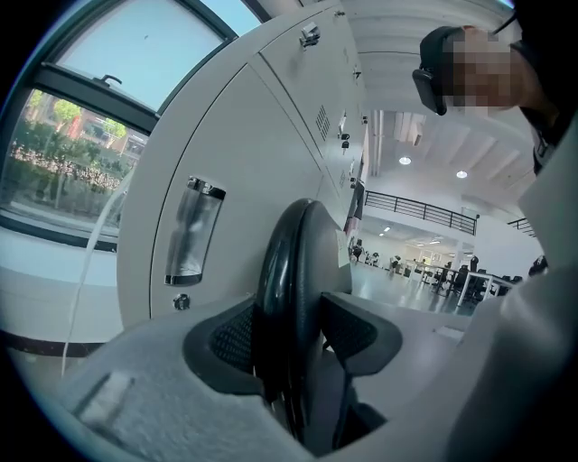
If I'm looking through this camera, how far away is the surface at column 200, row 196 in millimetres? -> The camera is 111 millimetres from the surface at column 200, row 196.
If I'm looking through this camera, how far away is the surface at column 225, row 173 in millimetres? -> The camera is 126 millimetres from the surface at column 225, row 173.
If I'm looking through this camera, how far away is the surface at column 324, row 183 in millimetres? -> The camera is 362 millimetres from the surface at column 324, row 183.
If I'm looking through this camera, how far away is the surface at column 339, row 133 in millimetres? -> The camera is 367 millimetres from the surface at column 339, row 133.
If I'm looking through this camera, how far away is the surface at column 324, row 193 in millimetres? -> The camera is 380 millimetres from the surface at column 324, row 193.
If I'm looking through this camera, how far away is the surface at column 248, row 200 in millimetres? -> The camera is 163 millimetres from the surface at column 248, row 200.
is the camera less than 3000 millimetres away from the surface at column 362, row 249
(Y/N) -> N
